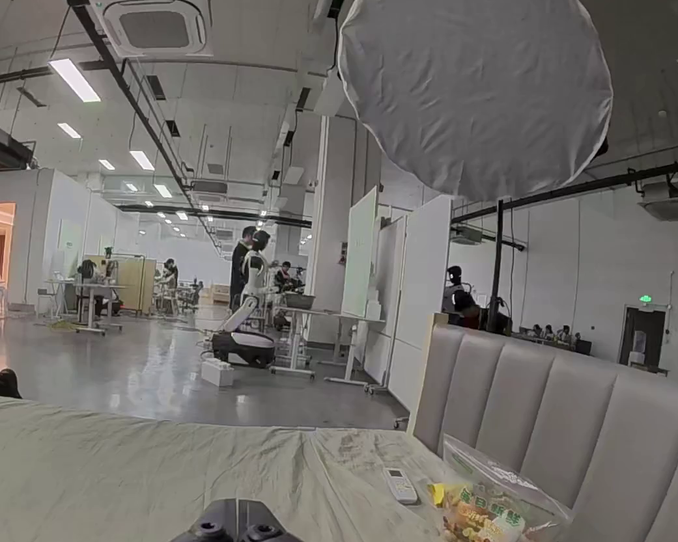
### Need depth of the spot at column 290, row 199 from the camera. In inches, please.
Approximately 299.8 in

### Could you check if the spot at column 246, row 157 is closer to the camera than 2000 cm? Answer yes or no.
Yes

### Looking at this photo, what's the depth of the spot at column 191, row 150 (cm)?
Approximately 750.4 cm

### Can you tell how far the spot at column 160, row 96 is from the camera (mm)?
Approximately 6307 mm

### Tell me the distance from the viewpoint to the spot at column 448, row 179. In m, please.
Approximately 1.228 m

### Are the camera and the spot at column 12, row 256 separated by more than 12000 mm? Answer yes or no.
No

